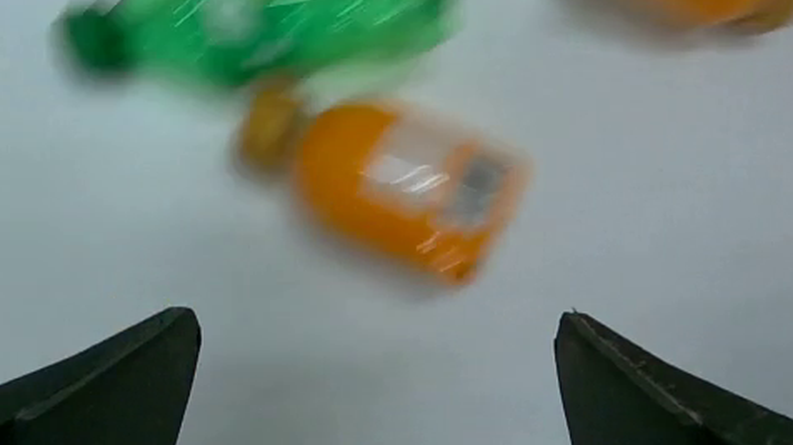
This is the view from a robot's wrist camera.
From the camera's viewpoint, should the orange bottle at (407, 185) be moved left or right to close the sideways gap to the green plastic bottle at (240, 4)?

Left.

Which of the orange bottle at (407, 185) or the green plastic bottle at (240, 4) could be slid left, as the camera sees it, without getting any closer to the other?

The green plastic bottle.

